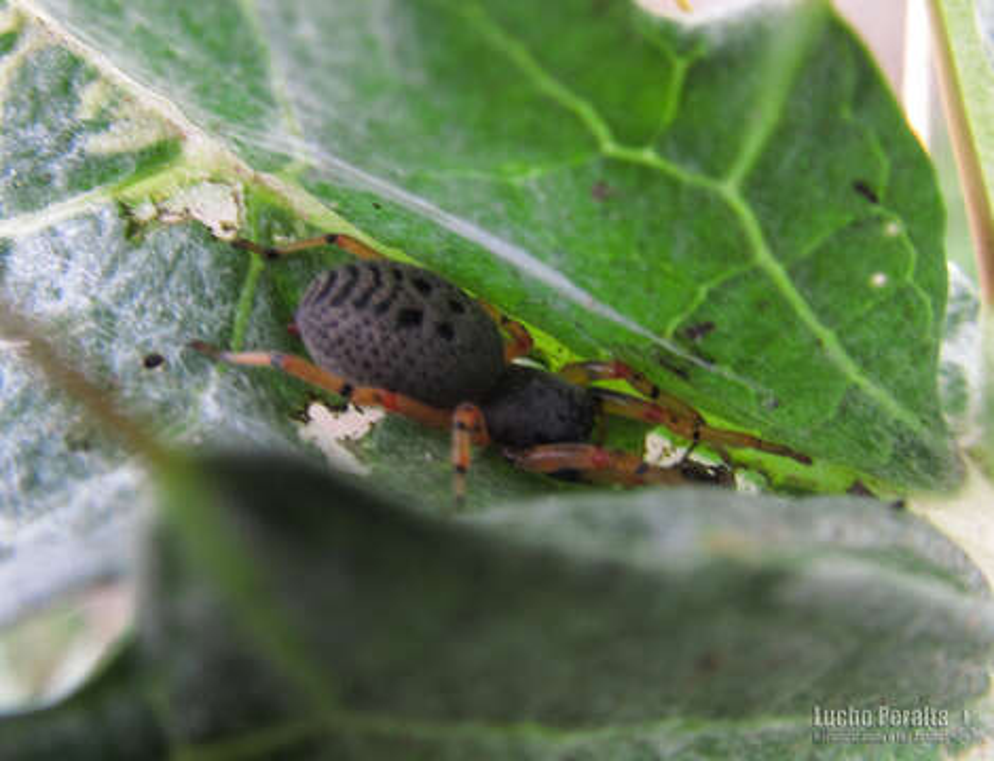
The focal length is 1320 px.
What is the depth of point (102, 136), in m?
0.045
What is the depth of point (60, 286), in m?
0.043
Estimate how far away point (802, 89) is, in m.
0.035
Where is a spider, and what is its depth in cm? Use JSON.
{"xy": [470, 375], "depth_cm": 4.9}
